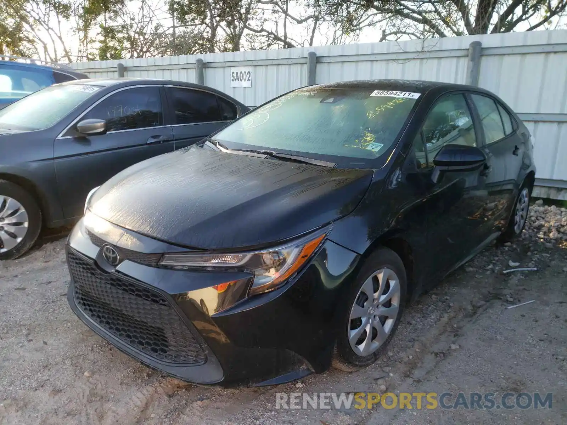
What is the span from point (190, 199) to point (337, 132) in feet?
3.94

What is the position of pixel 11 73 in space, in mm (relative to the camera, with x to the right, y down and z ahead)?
(-3952, -2019, 6512)

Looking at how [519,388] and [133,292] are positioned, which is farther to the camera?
[519,388]

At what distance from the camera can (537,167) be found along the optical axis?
6227 millimetres

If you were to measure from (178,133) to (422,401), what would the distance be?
12.3 ft

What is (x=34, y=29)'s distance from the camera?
840 inches

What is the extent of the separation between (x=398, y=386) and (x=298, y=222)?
3.72ft

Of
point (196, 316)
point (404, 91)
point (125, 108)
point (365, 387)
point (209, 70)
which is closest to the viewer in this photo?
point (196, 316)

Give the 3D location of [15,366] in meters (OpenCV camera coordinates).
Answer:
(-1.48, 0.85, 2.47)

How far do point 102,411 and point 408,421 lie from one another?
1490 millimetres

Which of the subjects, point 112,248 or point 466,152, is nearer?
point 112,248

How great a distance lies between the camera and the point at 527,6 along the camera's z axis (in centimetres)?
1073

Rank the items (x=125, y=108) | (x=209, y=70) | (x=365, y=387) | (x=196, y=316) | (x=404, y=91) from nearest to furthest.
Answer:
1. (x=196, y=316)
2. (x=365, y=387)
3. (x=404, y=91)
4. (x=125, y=108)
5. (x=209, y=70)

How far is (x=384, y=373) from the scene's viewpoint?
8.34 ft

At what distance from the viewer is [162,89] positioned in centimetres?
498

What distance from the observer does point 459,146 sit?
2850 mm

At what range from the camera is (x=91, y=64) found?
459 inches

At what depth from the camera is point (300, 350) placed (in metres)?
2.06

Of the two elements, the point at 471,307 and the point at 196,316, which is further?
the point at 471,307

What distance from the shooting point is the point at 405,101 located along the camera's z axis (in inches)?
118

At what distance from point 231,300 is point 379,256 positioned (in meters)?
0.86

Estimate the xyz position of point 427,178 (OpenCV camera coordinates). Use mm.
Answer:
(885, -211, 2756)

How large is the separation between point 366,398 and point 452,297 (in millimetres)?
1502
